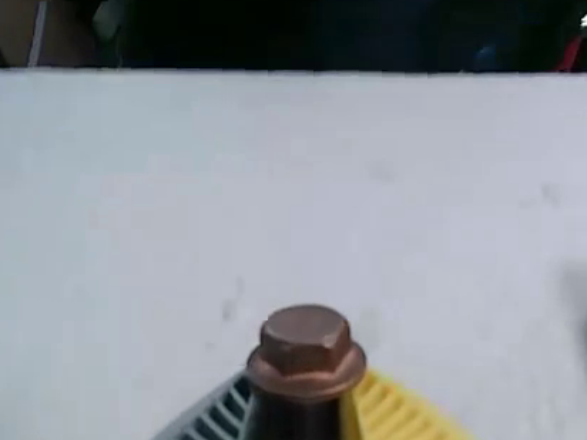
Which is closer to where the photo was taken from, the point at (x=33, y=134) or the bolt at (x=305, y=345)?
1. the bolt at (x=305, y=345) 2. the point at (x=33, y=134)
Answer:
1. the bolt at (x=305, y=345)
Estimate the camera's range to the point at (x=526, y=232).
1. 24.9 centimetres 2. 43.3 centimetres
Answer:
2. 43.3 centimetres
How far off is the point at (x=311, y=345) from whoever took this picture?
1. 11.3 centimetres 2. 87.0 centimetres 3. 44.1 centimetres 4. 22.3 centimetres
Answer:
1. 11.3 centimetres
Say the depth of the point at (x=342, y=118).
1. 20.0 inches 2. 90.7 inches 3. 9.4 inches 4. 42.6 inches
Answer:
1. 20.0 inches
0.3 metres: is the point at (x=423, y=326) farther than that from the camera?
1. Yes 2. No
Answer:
1. Yes
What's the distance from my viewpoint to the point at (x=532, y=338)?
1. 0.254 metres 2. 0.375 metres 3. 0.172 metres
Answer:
2. 0.375 metres
